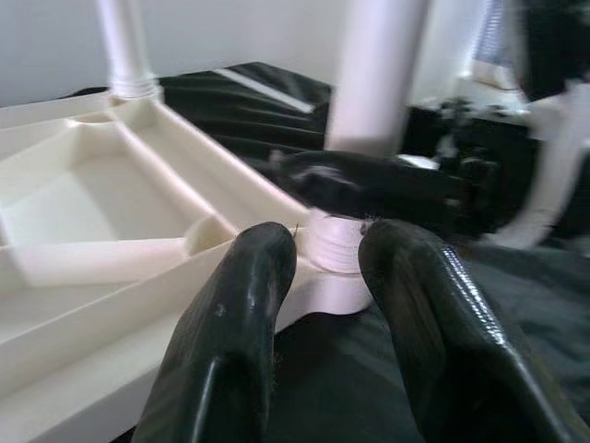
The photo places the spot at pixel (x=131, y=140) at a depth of 31.2 centimeters.
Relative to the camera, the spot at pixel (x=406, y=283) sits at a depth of 7.3 centimeters.
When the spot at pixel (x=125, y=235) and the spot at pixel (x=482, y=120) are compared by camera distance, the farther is the spot at pixel (x=125, y=235).
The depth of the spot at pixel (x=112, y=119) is 33.7 centimeters.
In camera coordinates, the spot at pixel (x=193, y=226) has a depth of 23.0 centimeters.
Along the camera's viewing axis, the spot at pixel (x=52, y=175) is 29.0 centimeters out.
